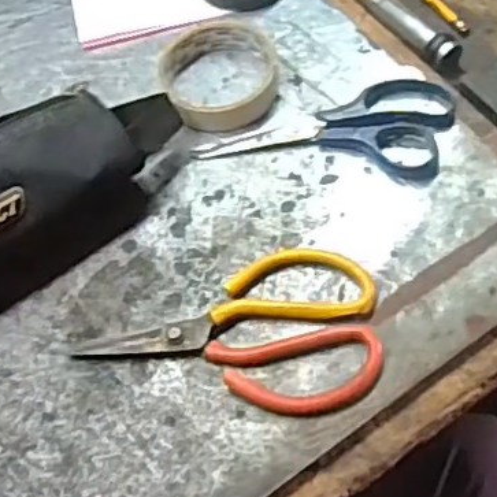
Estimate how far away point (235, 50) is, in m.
0.558
